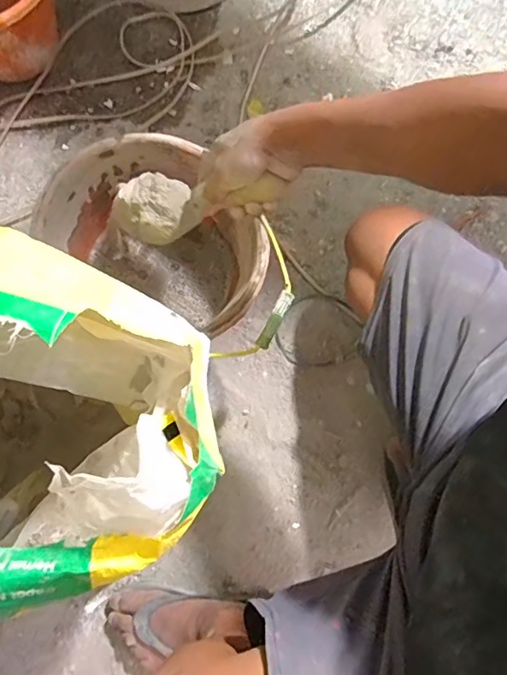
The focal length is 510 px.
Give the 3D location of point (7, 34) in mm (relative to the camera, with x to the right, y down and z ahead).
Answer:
(-373, -458, 755)

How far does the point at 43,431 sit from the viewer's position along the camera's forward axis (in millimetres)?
631

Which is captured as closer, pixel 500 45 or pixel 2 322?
pixel 2 322

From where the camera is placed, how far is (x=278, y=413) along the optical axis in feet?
2.562

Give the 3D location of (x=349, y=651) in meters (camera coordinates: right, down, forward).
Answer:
(0.072, 0.239, 0.395)

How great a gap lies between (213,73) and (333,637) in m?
0.880

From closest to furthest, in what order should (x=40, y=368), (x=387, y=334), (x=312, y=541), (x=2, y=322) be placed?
(x=2, y=322), (x=40, y=368), (x=387, y=334), (x=312, y=541)

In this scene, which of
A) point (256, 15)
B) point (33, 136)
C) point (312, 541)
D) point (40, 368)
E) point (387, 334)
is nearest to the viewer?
point (40, 368)

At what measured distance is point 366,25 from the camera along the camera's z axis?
3.144ft

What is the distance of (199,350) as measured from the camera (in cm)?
34.1

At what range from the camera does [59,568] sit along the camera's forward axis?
0.325 meters

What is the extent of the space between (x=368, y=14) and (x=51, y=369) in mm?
928

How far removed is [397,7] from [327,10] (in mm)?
133

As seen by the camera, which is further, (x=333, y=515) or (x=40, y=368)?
(x=333, y=515)

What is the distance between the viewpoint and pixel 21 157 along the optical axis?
33.12 inches

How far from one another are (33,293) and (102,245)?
43.0 centimetres

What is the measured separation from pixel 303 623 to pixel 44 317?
1.063 feet

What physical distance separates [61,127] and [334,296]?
54.2 cm

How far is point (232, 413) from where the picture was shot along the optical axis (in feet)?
2.559

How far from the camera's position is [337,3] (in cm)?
96.4

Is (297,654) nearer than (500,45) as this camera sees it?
Yes

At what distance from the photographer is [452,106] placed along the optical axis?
0.374m

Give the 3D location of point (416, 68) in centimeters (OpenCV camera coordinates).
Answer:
(29.1, -48.4, 95.9)
